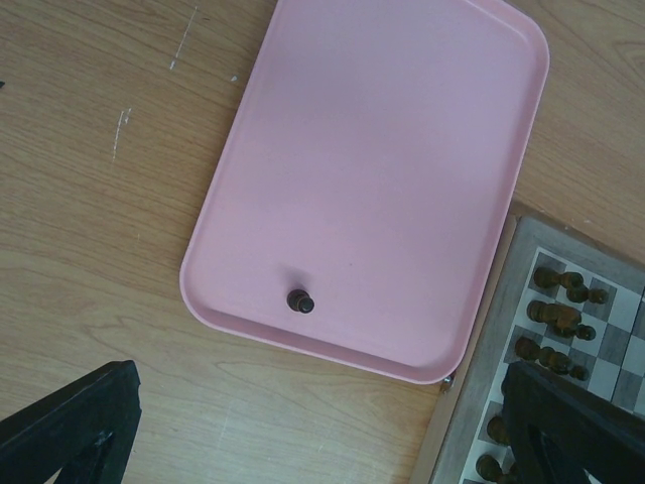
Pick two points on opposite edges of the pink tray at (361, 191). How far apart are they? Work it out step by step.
Actual span ≈ 22.1 cm
Edges: (233, 126), (506, 209)
Span in pixels = sqrt((506 - 233)^2 + (209 - 126)^2) = 285 px
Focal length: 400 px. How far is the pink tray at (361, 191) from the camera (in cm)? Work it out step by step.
Distance from the camera = focal length * actual span / span in pixels = 400 * 22.1 / 285 = 31.0 cm
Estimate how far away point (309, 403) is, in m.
0.286
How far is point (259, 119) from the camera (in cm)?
27.1
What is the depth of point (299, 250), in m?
0.280
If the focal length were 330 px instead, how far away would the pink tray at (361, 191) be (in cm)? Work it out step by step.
Distance from the camera = focal length * actual span / span in pixels = 330 * 22.1 / 285 = 25.6 cm
